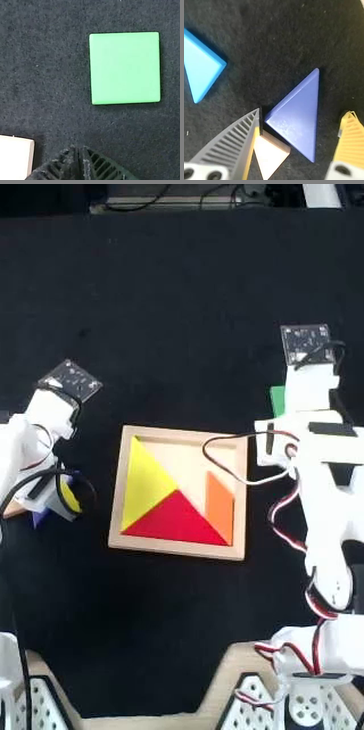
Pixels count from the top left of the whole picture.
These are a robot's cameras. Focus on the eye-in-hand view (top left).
> Check whether the width of the green square at (124, 67) is under 2.3 cm. Return a boolean.
False
> distance from camera to the green square at (124, 67)? (Unit: centimetres)
12.4 cm
